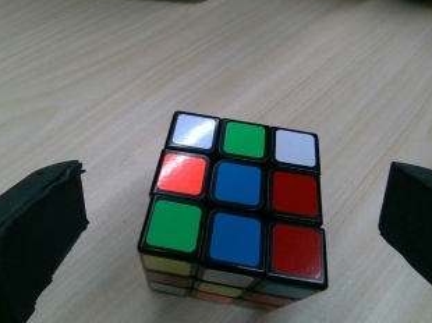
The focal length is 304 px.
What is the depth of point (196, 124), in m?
0.114
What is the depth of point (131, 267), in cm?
14.0
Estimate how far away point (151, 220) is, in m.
0.093
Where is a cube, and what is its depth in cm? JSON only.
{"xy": [235, 209], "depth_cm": 9.7}
